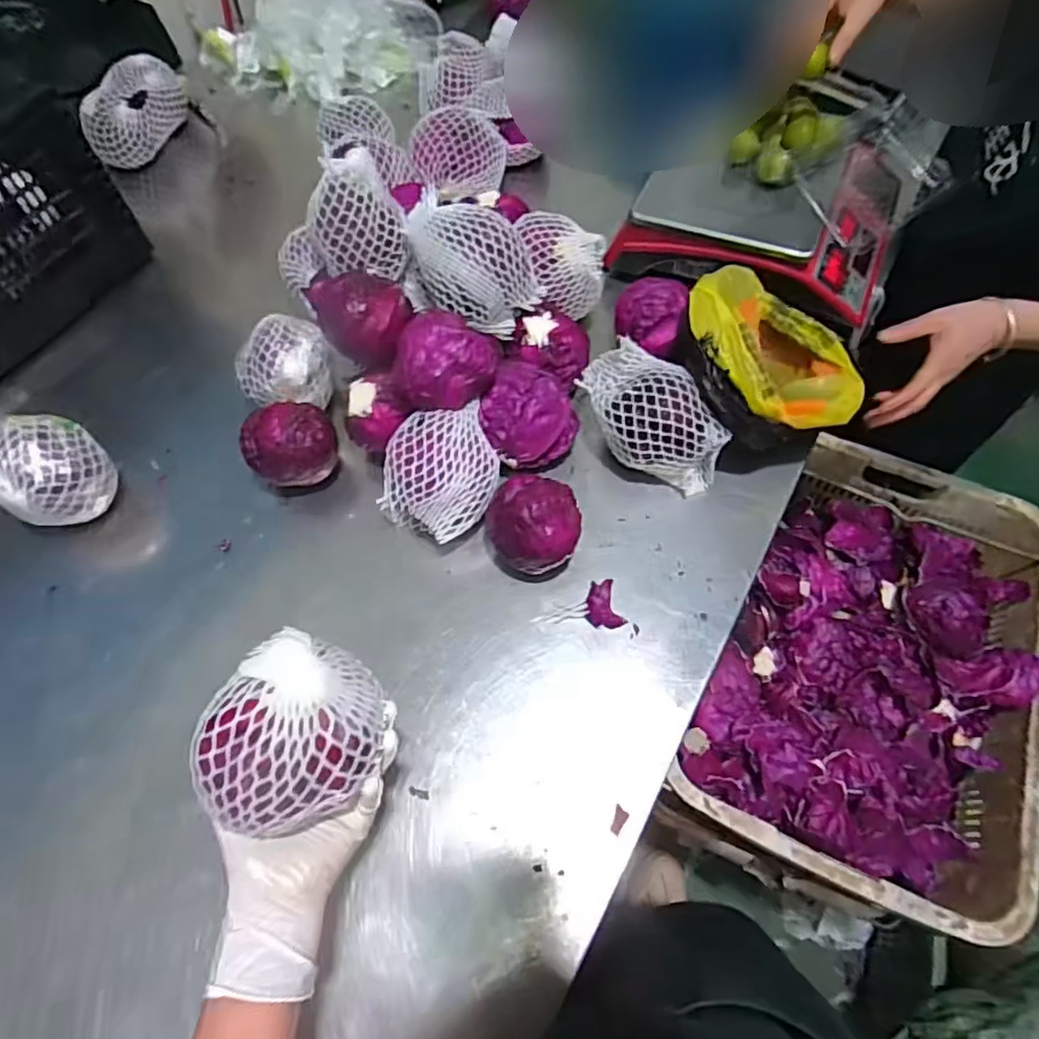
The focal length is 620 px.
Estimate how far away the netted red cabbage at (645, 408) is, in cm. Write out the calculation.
Endpoints: (580, 380), (720, 453)
Real size ≈ 17.3 cm
Apparent size = √((720 - 580)² + (453 - 380)²) = 158 px
Distance from the camera = focal length · real size / apparent size = 620 · 17.3 / 158 = 67.9 cm
